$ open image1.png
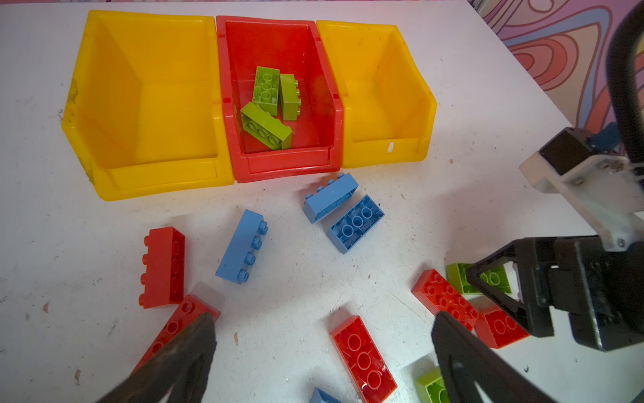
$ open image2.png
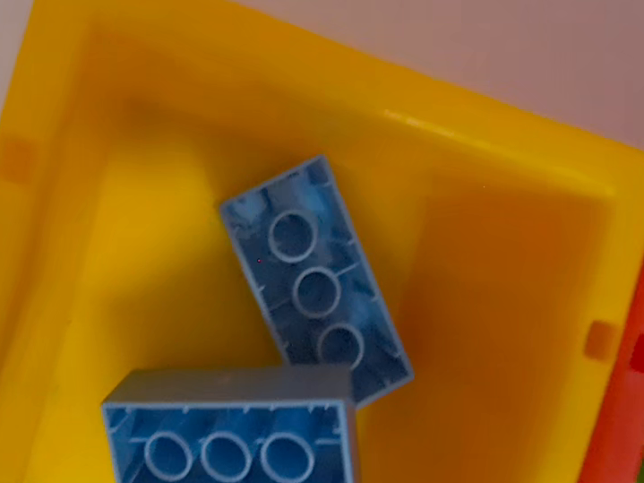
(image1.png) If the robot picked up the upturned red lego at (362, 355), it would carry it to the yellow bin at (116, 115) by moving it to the left in the frame.
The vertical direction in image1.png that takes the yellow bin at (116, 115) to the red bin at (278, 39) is up.
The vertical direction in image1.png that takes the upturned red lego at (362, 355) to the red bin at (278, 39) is up.
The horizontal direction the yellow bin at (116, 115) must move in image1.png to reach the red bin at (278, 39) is right.
